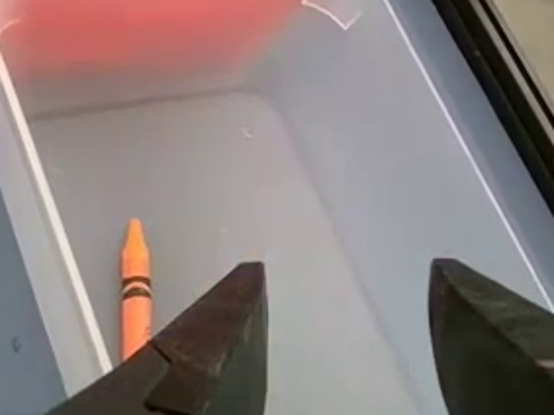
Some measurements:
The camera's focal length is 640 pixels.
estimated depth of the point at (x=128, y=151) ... 22 centimetres
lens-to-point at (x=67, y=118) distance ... 21 centimetres
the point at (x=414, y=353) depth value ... 23 centimetres
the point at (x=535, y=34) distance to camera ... 191 centimetres
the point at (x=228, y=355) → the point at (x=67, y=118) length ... 16 centimetres
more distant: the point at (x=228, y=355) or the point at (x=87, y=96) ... the point at (x=87, y=96)
